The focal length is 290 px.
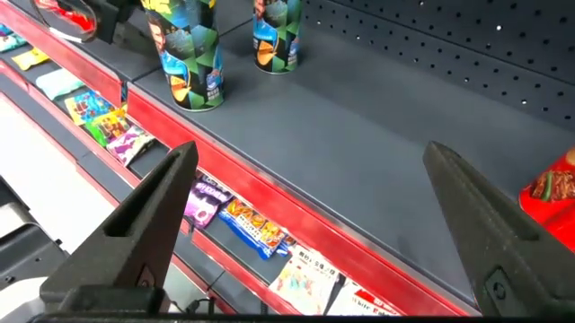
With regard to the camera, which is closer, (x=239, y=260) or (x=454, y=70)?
(x=454, y=70)

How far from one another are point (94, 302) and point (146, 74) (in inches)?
15.99

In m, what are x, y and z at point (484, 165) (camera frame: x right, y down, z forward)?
(0.219, 0.004, 0.328)

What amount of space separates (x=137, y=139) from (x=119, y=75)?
0.483 meters

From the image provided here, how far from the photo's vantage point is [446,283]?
241 mm

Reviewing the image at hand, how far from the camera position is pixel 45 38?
473 millimetres

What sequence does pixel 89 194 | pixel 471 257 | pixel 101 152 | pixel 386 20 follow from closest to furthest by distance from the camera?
pixel 471 257 < pixel 386 20 < pixel 101 152 < pixel 89 194

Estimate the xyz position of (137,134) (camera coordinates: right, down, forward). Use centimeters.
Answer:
(-43.0, -8.0, 85.1)

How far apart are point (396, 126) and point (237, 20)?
341 millimetres

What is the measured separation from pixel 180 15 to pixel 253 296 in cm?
91.5

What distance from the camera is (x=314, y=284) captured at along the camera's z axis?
614mm

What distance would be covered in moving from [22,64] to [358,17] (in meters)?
1.226

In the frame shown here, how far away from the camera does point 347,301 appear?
0.594 metres

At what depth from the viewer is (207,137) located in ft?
1.071

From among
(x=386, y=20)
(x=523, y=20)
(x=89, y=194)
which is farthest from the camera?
(x=89, y=194)

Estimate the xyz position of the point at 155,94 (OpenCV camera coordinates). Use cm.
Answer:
(-16.7, -8.6, 37.6)

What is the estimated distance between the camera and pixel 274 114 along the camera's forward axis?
0.361 m

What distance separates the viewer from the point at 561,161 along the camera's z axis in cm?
25.7

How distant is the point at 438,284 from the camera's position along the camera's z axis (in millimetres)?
241

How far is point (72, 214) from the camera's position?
114.2cm

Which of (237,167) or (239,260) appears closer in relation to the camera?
(237,167)

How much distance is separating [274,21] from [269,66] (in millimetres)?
66
